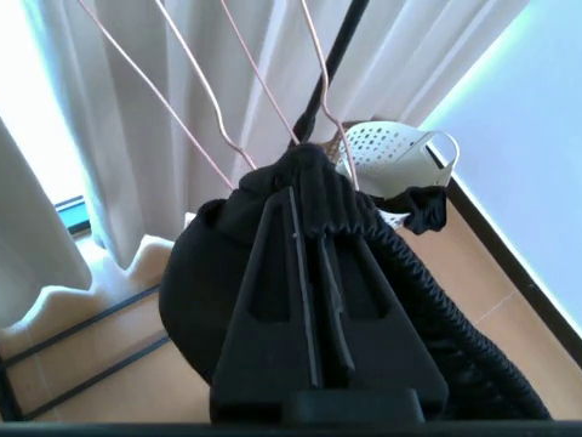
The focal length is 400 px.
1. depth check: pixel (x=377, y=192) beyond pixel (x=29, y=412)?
Yes
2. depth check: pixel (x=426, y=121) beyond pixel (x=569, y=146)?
Yes
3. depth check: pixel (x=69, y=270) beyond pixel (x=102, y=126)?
Yes
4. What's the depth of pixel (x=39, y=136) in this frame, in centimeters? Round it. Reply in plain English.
70 cm from the camera.
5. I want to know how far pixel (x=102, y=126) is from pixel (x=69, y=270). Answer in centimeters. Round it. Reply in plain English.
About 57 cm.
